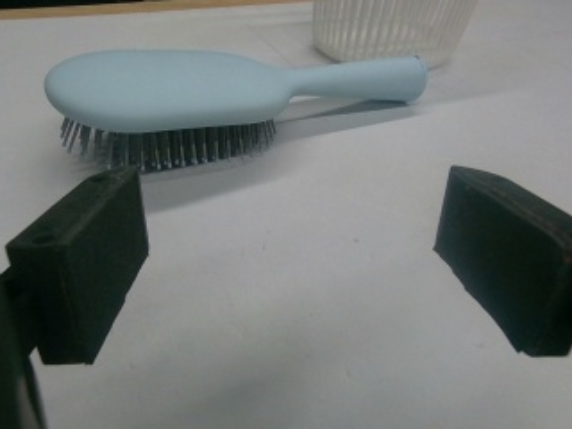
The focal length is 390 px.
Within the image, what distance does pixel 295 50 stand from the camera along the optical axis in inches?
12.72

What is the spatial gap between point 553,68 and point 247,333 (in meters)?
0.37

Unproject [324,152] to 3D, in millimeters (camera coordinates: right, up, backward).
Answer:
(22, 35, -222)

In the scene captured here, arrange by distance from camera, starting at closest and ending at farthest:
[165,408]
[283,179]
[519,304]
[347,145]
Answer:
[519,304], [165,408], [283,179], [347,145]

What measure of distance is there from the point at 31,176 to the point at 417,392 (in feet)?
0.62

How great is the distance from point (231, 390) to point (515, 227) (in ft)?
0.31

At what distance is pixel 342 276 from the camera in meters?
0.16

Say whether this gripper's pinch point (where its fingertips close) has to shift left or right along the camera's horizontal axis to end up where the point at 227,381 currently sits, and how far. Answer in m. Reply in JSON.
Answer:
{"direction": "left", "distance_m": 0.020}

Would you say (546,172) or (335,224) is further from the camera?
(546,172)

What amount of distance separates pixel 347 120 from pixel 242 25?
0.17m

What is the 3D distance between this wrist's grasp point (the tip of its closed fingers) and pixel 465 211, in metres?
0.04

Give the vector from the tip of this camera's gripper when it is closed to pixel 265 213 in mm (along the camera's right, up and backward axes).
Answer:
(-11, -4, -74)

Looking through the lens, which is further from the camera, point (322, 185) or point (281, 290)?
point (322, 185)

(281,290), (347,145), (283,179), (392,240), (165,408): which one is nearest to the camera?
(165,408)

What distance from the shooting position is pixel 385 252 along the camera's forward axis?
0.17 metres

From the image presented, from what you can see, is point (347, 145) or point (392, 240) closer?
point (392, 240)

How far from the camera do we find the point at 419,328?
147 millimetres

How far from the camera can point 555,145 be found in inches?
10.04

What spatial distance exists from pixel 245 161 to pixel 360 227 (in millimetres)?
71

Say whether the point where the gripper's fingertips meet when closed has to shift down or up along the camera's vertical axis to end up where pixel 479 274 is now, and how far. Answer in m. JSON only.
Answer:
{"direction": "down", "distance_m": 0.018}

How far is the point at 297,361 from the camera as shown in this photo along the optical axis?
0.434 feet

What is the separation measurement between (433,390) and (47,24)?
0.38 m

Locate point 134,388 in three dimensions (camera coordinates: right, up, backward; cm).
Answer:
(-4.8, -5.5, -12.0)

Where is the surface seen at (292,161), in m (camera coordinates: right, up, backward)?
(0.003, 0.029, -0.212)

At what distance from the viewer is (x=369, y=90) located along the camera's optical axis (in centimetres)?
24.9

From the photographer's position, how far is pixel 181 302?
143mm

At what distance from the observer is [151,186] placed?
0.19 metres
